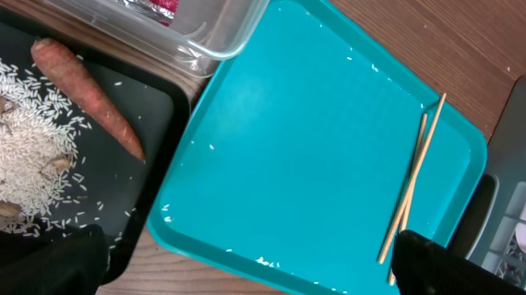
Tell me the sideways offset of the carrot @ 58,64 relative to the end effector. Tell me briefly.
Around 15.1 cm to the left.
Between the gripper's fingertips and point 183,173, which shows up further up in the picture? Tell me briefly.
Point 183,173 is further up in the picture.
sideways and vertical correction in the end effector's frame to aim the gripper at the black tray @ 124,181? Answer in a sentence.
Go 12.1 cm to the left and 9.1 cm down.
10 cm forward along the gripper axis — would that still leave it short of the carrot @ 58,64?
Yes.
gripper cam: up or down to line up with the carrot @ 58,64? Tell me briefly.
Up, in the camera frame.
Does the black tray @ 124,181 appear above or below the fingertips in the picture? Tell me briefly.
In the picture, the black tray @ 124,181 is above the fingertips.
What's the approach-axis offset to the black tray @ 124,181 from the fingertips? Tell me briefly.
16.5 cm forward.
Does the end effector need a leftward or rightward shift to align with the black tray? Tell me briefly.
Left!
